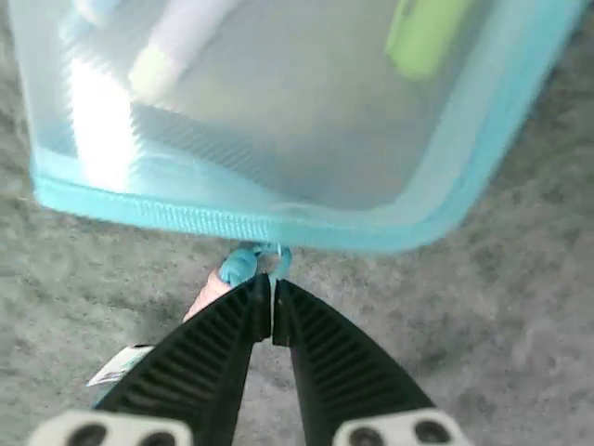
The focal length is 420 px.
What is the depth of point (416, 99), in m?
0.128
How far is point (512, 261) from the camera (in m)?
0.154
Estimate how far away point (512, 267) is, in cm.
15.5
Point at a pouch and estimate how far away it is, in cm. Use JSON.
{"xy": [306, 158], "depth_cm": 13.8}
